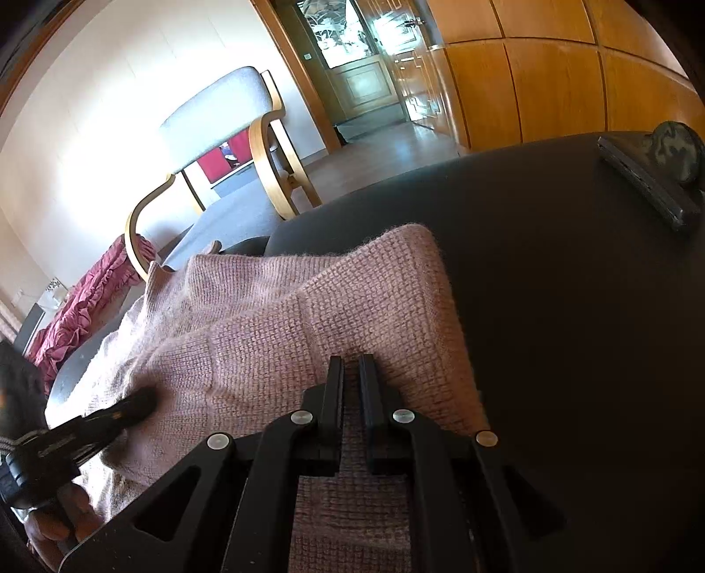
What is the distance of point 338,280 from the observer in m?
0.158

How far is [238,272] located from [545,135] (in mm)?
1083

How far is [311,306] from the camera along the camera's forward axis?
161mm

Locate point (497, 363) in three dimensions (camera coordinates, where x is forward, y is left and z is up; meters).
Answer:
(0.115, -0.073, -0.033)

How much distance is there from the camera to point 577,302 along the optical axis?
11.2 cm

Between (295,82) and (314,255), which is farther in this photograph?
(295,82)

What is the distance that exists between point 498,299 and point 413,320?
0.055m

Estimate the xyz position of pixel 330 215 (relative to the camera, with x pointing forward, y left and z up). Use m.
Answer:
(0.268, 0.018, 0.081)

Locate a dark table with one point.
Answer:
(551, 309)

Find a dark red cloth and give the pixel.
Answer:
(88,300)

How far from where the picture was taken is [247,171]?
5.697 feet

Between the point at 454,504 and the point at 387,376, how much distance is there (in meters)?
0.077

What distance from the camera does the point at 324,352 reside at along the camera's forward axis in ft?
0.468

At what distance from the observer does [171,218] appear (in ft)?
6.975

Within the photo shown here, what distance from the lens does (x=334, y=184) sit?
1.692 metres

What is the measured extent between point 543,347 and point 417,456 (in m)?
0.092

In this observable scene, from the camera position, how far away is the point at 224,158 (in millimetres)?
1635

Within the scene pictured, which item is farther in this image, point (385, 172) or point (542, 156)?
point (385, 172)

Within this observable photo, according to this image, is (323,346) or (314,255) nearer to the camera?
(323,346)
